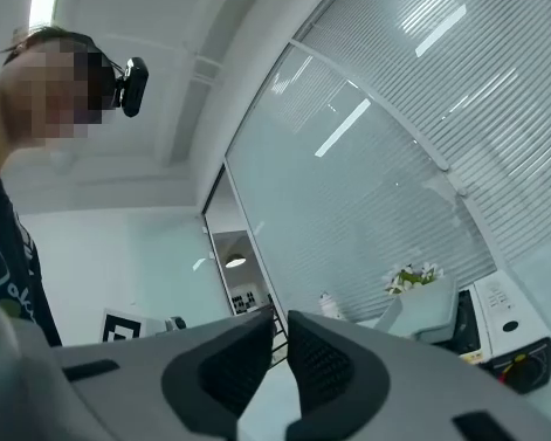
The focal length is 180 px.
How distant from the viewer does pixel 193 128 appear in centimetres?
233.2

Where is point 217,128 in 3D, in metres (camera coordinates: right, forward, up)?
(-0.633, 1.743, 1.002)

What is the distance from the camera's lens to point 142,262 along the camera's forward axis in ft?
5.19

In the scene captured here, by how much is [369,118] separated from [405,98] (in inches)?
6.51

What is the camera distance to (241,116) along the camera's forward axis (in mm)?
1354

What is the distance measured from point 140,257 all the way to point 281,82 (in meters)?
2.06

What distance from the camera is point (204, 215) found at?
2.26m

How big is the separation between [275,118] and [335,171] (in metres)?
0.60

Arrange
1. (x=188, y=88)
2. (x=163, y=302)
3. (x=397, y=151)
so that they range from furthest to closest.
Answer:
(x=188, y=88), (x=163, y=302), (x=397, y=151)

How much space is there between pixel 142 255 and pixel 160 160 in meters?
1.55

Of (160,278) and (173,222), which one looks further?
(173,222)

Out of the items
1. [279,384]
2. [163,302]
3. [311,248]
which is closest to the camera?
[279,384]

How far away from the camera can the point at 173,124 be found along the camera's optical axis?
203.3cm

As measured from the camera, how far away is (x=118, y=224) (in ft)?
5.36

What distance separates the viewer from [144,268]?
5.133 feet

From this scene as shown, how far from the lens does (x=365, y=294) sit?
2.224ft

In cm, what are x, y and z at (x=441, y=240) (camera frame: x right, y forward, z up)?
(55.5, 45.7, -6.4)

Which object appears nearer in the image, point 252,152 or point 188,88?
point 252,152

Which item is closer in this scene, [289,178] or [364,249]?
[364,249]

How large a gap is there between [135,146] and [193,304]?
238.5 cm

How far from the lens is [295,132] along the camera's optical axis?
945mm

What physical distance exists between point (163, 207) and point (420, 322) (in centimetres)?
249.7

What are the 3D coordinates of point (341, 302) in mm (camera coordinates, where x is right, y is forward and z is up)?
(314, 770, -393)
